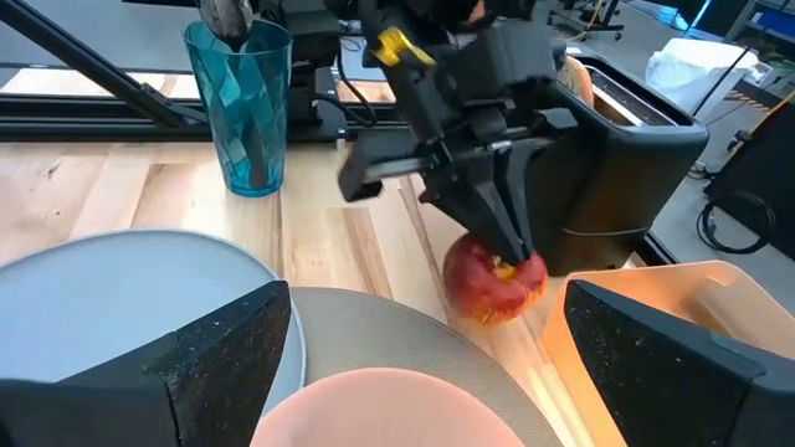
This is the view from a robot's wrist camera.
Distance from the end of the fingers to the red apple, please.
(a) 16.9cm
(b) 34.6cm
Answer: a
